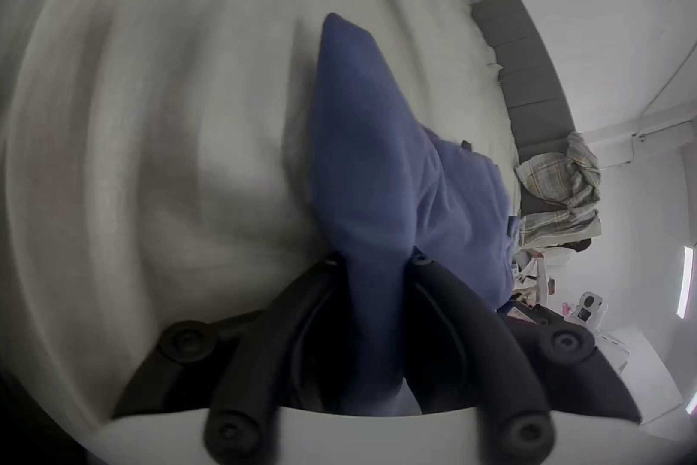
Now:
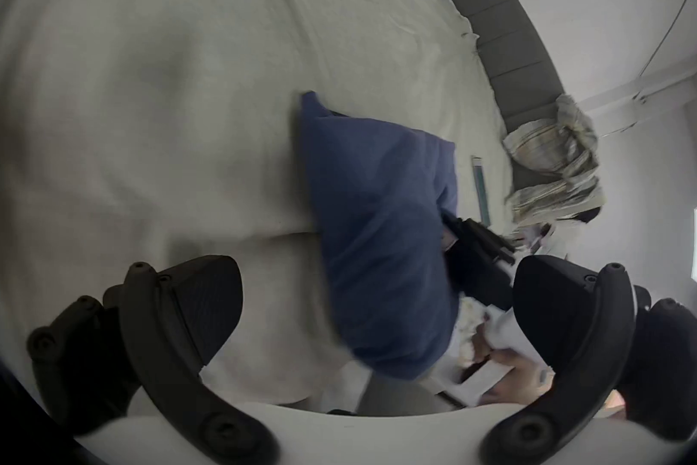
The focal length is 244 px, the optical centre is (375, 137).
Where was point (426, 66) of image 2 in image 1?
[472, 100]
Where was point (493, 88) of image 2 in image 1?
[510, 118]
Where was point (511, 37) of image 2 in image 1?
[531, 72]
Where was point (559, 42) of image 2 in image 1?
[568, 76]
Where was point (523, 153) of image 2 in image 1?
[533, 181]
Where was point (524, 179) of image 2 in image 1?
[532, 206]
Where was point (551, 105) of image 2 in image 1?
[562, 140]
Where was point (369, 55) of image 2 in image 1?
[445, 92]
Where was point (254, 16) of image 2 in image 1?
[389, 52]
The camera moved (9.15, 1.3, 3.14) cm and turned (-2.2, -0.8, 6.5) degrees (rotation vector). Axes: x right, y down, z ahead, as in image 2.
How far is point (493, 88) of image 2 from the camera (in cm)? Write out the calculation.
Same point in image 1: (510, 118)
Lens distortion: too large to triangulate
Estimated depth ≈ 79.7 cm
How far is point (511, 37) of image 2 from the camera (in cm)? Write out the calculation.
Same point in image 1: (531, 72)
Lens distortion: too large to triangulate
Estimated depth ≈ 78.4 cm
